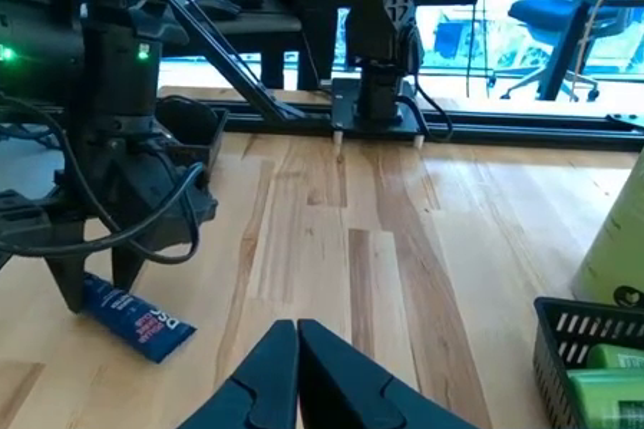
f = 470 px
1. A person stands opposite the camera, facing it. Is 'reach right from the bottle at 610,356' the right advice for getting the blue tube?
Yes.
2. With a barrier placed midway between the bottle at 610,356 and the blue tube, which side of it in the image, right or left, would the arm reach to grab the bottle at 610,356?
Right.
